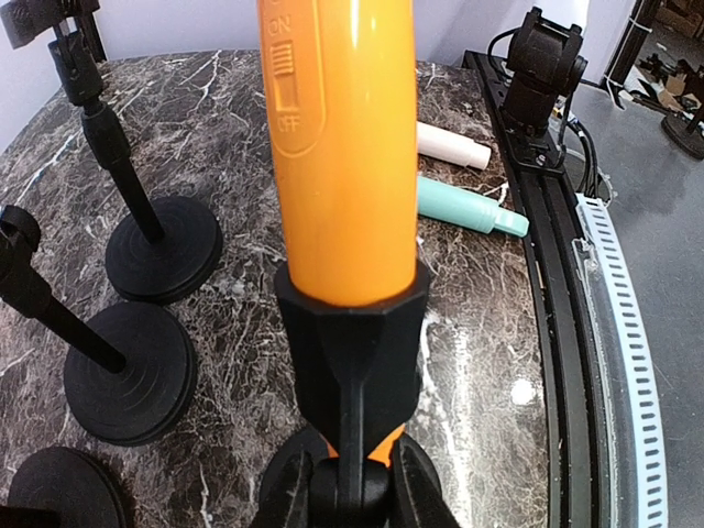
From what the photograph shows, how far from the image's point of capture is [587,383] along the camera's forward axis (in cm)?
25.4

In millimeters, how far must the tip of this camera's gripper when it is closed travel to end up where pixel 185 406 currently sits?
183

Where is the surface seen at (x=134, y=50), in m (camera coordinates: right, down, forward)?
(-0.416, -0.430, 0.590)

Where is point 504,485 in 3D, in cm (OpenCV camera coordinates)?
(11.1, 15.1, 21.2)

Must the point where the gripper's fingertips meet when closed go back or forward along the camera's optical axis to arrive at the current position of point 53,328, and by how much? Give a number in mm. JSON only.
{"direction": "forward", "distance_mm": 67}

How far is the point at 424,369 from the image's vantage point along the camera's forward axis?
0.260 meters

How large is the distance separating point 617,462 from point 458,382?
0.154 metres

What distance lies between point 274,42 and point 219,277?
9.93 inches

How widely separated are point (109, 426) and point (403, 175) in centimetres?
25.0

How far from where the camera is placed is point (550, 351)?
0.269 metres

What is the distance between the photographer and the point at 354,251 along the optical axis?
7.8 centimetres

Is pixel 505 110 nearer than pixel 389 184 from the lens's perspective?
No

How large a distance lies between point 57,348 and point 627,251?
557 millimetres

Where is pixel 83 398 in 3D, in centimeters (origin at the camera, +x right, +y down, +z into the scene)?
(-18.5, 9.5, 21.4)

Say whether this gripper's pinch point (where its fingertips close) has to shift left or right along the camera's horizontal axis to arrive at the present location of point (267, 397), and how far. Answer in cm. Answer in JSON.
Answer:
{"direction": "left", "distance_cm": 5.4}

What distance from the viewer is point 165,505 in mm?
196

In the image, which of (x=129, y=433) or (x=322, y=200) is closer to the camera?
(x=322, y=200)

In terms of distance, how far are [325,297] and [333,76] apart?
0.047 meters

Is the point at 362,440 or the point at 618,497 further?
the point at 618,497

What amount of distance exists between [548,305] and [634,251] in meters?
0.151

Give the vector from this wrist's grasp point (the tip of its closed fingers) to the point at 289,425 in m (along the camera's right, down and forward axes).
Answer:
(-0.038, 0.052, 0.142)

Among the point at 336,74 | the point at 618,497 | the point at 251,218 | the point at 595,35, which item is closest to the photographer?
the point at 336,74

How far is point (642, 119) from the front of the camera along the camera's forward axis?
50.2 cm

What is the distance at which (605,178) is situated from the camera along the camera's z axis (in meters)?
0.387

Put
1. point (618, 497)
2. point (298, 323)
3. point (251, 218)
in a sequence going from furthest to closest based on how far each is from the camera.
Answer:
1. point (251, 218)
2. point (618, 497)
3. point (298, 323)

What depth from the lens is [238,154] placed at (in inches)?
14.84

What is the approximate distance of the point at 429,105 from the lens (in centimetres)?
44.6
